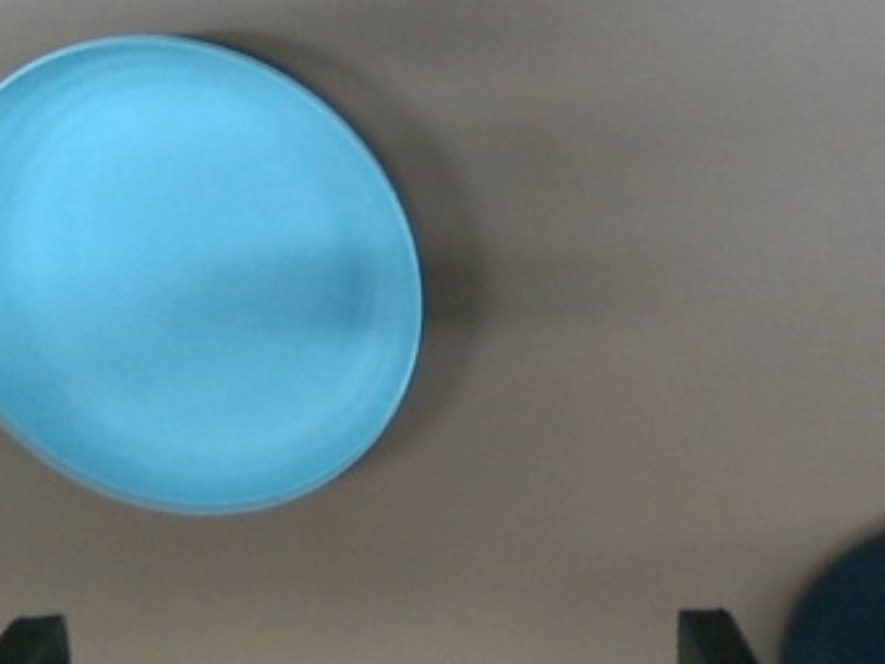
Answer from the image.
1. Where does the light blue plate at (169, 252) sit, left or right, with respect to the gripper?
left
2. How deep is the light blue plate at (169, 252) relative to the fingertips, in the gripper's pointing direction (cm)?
around 26.7 cm
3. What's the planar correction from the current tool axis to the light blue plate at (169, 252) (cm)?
left by 10.1 cm, up by 2.8 cm
